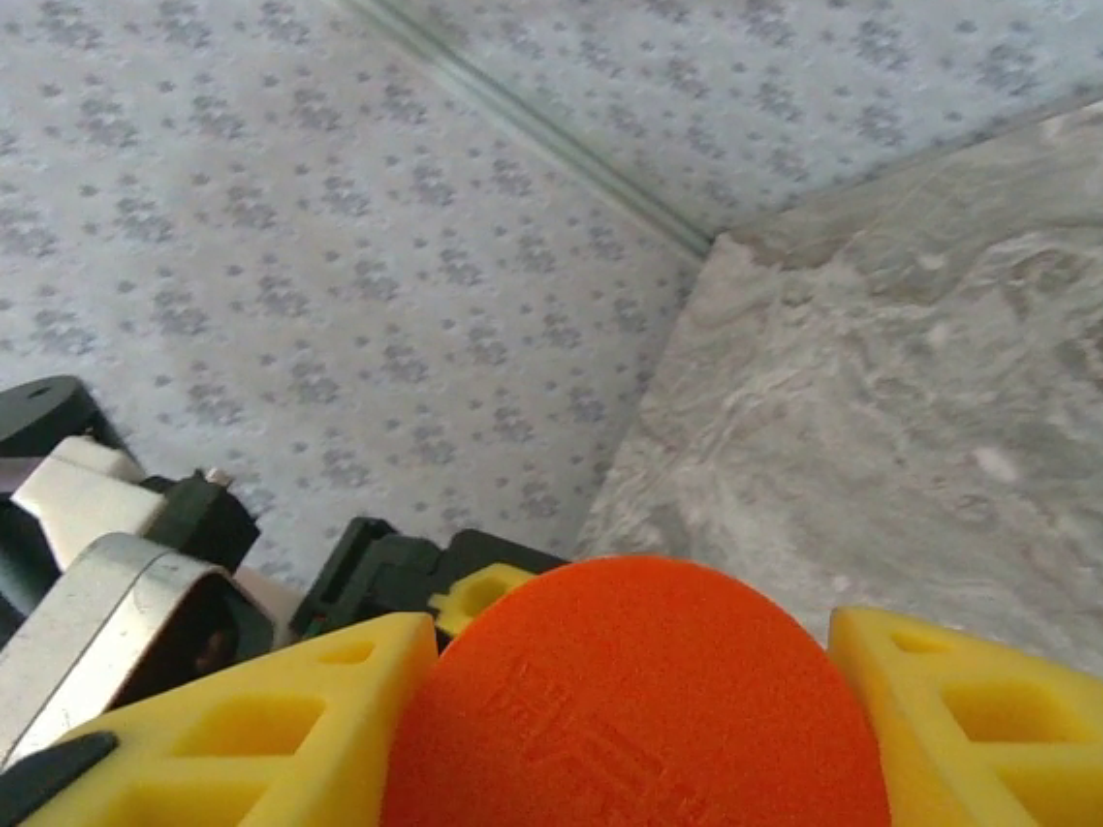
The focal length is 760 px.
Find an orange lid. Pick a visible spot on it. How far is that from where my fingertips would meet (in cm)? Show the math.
Where the fingertips would meet: at (631, 649), depth: about 9.3 cm
Orange lid: at (630, 690), depth: about 7.8 cm
Ahead = object depth - fingertip depth = 7.8 - 9.3 = -1.5 cm
Right of the fingertips: about 0.0 cm
Down from the fingertips: about -0.2 cm
Total distance = sqrt(ahead^2 + right^2 + down^2) = sqrt((-1.5)^2 + 0.0^2 + (-0.2)^2) = 1.5 cm
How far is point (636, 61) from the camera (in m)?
0.680
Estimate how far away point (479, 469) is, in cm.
78.9
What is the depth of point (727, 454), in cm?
62.0
